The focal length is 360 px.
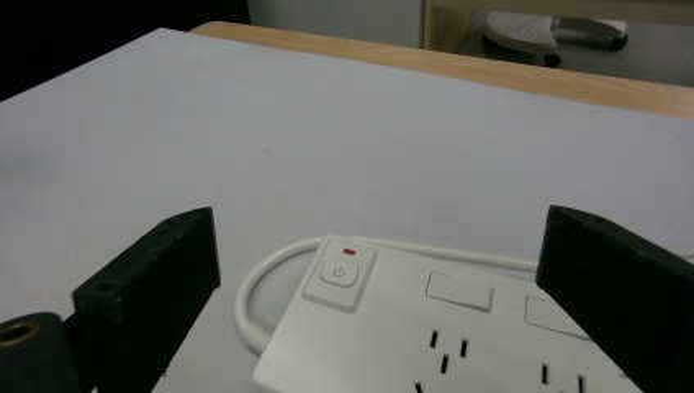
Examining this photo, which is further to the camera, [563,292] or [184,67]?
[184,67]

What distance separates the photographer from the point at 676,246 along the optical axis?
0.201 meters

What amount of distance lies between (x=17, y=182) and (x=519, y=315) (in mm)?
402

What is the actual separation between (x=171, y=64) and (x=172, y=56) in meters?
0.026

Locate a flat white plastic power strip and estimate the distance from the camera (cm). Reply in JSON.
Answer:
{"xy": [459, 328], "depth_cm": 15.6}

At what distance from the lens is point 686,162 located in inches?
9.68

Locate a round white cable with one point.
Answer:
(246, 287)

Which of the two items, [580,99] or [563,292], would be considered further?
[580,99]

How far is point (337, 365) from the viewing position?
15.1 cm

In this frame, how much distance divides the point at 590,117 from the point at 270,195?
268mm

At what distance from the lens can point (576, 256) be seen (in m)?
0.084

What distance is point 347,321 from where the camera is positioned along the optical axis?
164mm

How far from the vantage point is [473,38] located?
1.793 m

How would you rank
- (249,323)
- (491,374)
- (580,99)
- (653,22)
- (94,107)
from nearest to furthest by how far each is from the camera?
(491,374) → (249,323) → (580,99) → (94,107) → (653,22)

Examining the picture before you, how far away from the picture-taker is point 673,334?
0.064 m

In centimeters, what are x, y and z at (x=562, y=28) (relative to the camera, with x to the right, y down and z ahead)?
(106.2, -82.4, 173.6)

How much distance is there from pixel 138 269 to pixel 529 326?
0.502ft

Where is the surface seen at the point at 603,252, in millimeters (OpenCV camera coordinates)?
(56, 12, 77)

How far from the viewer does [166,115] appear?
36.8 centimetres
